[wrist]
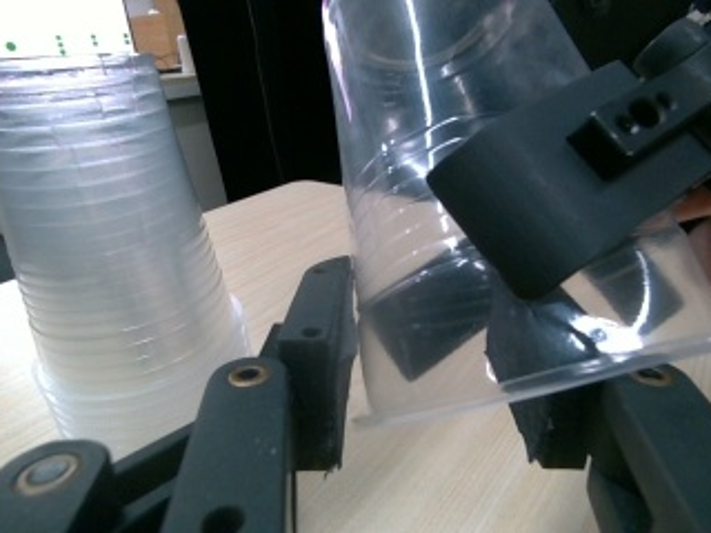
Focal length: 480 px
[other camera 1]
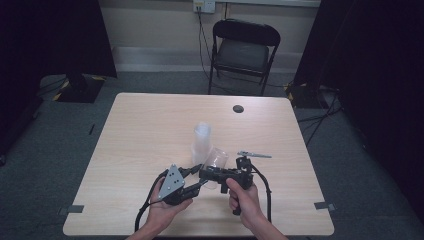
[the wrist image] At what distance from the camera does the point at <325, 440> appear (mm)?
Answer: 81 mm
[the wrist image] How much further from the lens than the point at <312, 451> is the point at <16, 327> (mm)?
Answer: 293 mm
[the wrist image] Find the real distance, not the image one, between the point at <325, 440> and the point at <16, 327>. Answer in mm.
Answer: 387 mm
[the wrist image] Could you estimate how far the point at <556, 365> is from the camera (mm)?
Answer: 67 mm
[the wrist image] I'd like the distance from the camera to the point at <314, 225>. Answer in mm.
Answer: 525 mm
